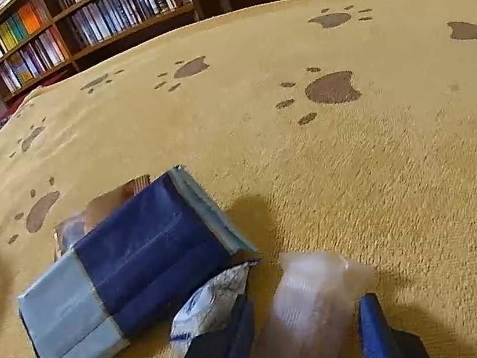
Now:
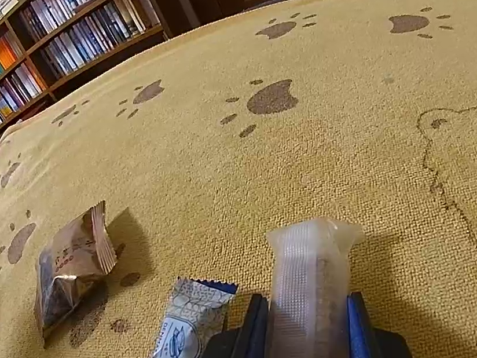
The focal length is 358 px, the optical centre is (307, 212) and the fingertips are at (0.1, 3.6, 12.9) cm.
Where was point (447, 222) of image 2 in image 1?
out of view
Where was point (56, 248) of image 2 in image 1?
[87, 219]
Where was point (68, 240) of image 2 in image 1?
[103, 212]
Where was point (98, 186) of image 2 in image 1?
[136, 159]
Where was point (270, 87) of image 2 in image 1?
[329, 76]
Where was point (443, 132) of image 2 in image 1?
out of view
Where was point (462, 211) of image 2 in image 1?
out of view
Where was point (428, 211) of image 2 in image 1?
out of view
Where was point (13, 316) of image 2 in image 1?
[29, 288]
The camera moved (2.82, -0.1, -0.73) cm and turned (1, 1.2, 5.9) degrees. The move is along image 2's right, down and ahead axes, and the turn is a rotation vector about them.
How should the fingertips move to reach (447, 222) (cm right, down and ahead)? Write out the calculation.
Same point in image 1: out of view, so can't triangulate
Depth by eye ~ 14.0 cm
Right of the camera ~ 5.8 cm
Down from the camera ~ 0.4 cm
From the fingertips = (right, down, depth) - fingertips = (5.8, 0.4, 14.0) - (0.1, 3.6, 12.9) = (5.7, -3.2, 1.1) cm
Is that point where the fingertips would close? no
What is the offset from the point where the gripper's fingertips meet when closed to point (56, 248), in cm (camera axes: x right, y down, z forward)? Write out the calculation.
Same point in image 1: (87, 219)
Lens distortion: too large to triangulate
Depth by eye ~ 17.5 cm
Right of the camera ~ -15.1 cm
Down from the camera ~ 2.1 cm
From the fingertips = (right, down, depth) - fingertips = (-15.1, 2.1, 17.5) - (0.1, 3.6, 12.9) = (-15.2, -1.5, 4.6) cm
Is that point where the fingertips would close? no
